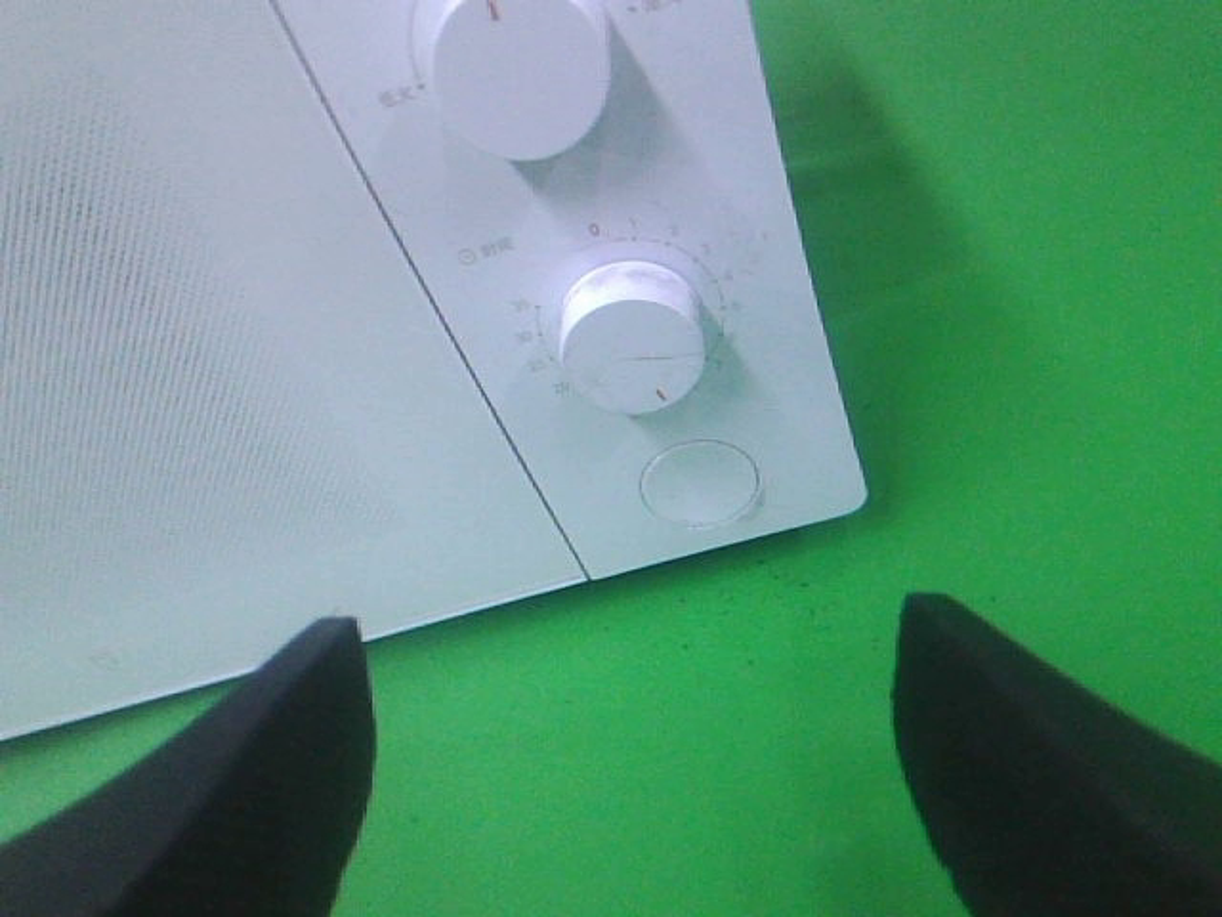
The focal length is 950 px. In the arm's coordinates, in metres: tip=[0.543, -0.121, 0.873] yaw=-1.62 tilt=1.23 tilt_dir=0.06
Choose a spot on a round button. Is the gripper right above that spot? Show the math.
Round button: pixel (701, 484)
Going straight down, the gripper lands: below the picture
Offset right in the picture ≈ 0.001 m
Offset up in the picture ≈ 0.133 m
Picture right, in the arm's axes = (cos(yaw), sin(yaw)) = (cos(-1.62), sin(-1.62)) = (-0.049, -0.999)
Picture up, in the arm's axes = (-sin(yaw), cos(yaw)) = (0.999, -0.049)
Move = offset right × picture right + offset up × picture up = 0.001 × (-0.049, -0.999) + 0.133 × (0.999, -0.049) = (0.133, -0.008) m
New position = tip + move = (0.543, -0.121) + (0.133, -0.008) = (0.676, -0.129) m
Length of the move = √(0.133² + (-0.008)²) = 0.133 m
Lined up (within 0.02 m)? 0.133 ≥ 0.02, so no
